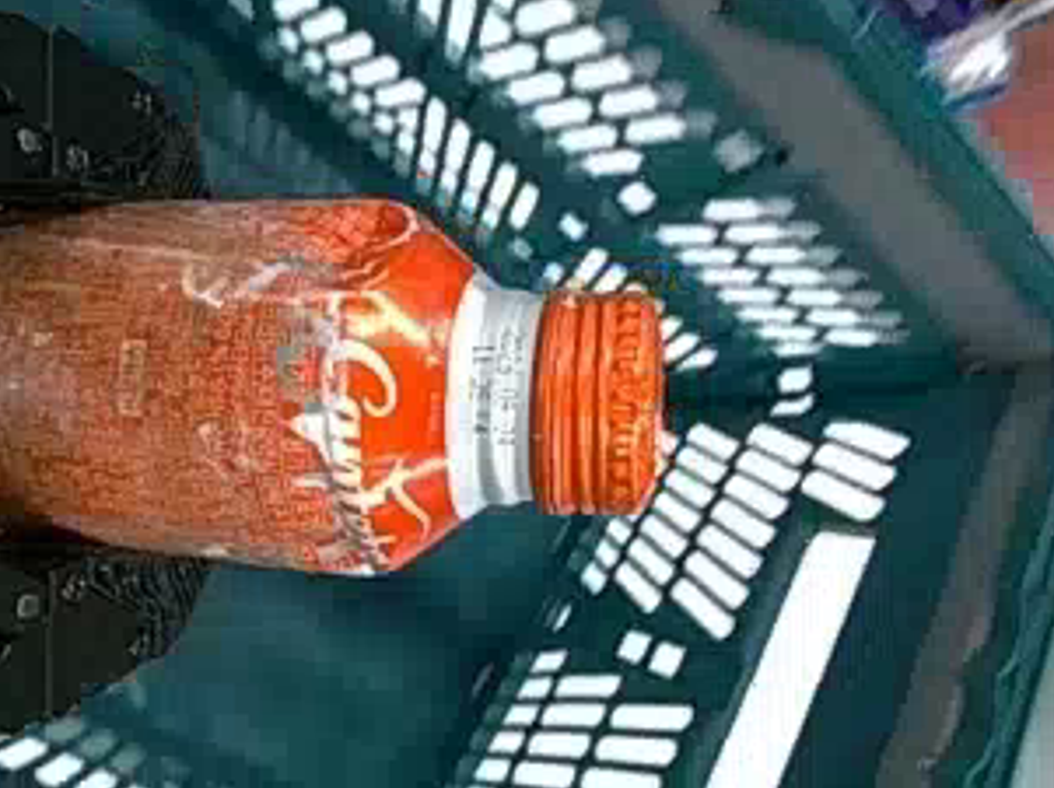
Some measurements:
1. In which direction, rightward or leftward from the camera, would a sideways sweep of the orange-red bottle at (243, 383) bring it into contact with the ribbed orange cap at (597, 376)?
Rightward.
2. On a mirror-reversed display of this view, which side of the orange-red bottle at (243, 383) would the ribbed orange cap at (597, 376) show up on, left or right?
Left.
